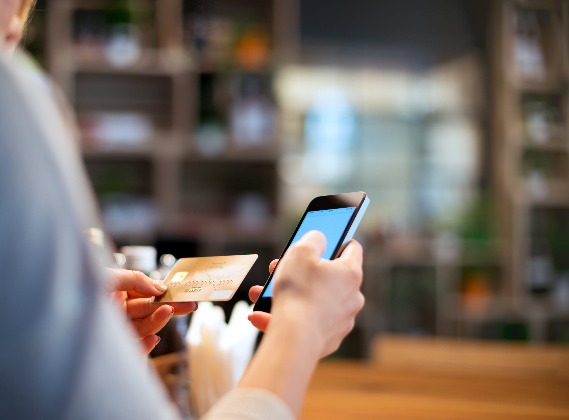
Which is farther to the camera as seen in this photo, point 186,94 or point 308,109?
point 308,109

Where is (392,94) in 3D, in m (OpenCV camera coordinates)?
(0.90, -0.96, 4.13)

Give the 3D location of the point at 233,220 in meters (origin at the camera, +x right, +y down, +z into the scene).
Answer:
(-0.30, 0.07, 2.99)

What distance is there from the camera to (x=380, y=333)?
127 inches

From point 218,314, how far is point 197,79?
8.20 ft

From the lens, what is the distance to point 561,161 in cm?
340

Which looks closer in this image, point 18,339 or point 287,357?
point 18,339

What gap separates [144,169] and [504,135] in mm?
2397

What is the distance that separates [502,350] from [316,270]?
1123 mm

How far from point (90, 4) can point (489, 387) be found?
294 cm

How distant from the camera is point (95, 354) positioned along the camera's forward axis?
9.5 inches

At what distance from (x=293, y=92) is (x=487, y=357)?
3109mm

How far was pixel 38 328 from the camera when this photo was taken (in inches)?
9.1

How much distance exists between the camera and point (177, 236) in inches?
113

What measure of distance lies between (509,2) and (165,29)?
7.48ft

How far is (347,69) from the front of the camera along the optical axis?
406cm

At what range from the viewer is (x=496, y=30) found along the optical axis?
350 cm

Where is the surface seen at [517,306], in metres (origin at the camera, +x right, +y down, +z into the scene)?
(1.49, 0.62, 3.19)

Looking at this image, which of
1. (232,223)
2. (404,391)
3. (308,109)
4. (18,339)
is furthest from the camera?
(308,109)

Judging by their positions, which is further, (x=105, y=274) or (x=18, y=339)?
(x=105, y=274)

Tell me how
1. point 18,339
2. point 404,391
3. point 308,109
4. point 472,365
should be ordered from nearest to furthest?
point 18,339 → point 404,391 → point 472,365 → point 308,109

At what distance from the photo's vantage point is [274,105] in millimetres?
3000

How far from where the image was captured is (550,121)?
11.1 ft
